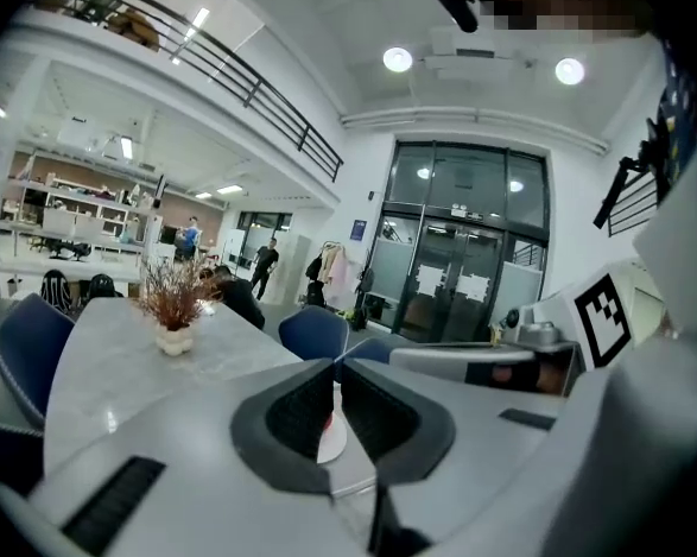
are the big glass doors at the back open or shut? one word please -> shut
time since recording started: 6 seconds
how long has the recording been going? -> it's been going for 6 seconds.
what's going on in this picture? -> a gripper is held over a grey table in a bright, high-ceilinged office, with a small vase of dried reddish plants, blue chairs and a few people in the background.
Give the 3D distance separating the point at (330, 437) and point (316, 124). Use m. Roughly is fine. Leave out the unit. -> 4.7
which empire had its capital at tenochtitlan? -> the aztec empire
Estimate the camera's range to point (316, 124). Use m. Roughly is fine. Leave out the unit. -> 3.1
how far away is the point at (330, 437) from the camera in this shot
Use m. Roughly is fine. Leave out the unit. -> 0.3
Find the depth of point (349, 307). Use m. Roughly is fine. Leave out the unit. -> 3.6
